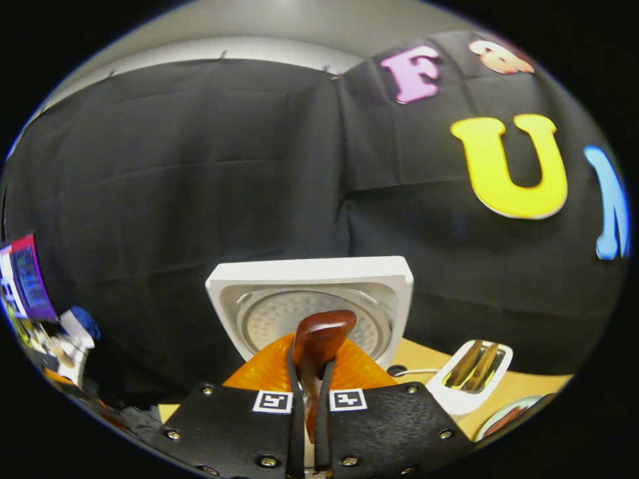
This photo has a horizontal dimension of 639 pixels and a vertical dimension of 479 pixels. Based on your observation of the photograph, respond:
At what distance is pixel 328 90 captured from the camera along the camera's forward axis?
0.69m

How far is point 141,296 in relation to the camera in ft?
1.82

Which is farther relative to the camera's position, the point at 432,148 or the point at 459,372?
the point at 432,148

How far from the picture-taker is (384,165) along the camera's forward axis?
24.06 inches

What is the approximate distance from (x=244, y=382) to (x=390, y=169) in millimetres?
664

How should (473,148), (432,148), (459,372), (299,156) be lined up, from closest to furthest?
(459,372) → (473,148) → (432,148) → (299,156)

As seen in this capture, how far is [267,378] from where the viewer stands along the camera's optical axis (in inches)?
3.01

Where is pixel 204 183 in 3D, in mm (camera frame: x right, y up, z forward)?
(-403, 229, 660)

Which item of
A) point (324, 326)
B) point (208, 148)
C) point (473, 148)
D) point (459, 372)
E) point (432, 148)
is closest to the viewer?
point (324, 326)

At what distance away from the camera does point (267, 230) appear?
0.83m

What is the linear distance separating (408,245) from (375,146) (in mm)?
364

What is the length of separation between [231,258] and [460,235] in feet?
2.51

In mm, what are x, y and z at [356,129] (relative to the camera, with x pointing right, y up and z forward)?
(132, 431, 647)

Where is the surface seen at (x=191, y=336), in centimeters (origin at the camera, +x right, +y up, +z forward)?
(-52.5, -45.9, 68.9)

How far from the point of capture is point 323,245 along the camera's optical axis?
2.434 feet

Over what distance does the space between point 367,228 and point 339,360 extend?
0.61 metres

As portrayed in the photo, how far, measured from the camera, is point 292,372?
0.08 meters

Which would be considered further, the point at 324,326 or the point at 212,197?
the point at 212,197

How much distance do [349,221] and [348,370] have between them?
2.229 feet

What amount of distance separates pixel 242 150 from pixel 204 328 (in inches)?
32.43

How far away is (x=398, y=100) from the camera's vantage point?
1.759ft

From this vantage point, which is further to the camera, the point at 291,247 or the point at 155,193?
the point at 291,247

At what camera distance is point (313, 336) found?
0.281 ft
